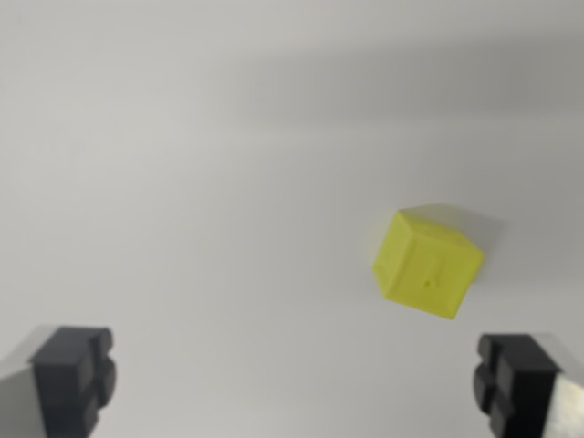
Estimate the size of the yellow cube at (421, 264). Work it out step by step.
Actual size: about 7.0 cm
Opposite edges: (381, 245), (468, 287)
Size in the image = sqrt((468 - 381)^2 + (287 - 245)^2) = 97 px
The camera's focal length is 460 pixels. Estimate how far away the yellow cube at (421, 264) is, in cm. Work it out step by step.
Distance from the camera = focal length * actual size / size in the image = 460 * 7.0 / 97 = 33.2 cm
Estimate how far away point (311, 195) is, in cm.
36.0
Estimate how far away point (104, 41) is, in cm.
32.7
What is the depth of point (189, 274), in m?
0.379
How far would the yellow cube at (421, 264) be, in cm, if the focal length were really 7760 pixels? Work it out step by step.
Distance from the camera = focal length * actual size / size in the image = 7760 * 7.0 / 97 = 560.0 cm
